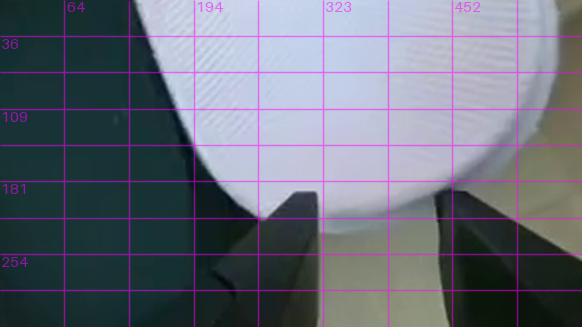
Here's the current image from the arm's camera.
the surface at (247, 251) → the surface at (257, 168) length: 4.6 centimetres.
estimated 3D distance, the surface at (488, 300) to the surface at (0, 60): 13.8 centimetres.
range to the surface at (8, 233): 17.0 centimetres.
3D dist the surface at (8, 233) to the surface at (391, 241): 10.8 centimetres.
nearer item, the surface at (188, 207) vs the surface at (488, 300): The surface at (488, 300).
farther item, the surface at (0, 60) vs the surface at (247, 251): The surface at (0, 60).
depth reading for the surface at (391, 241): 19.7 centimetres.
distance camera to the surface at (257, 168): 12.5 centimetres.
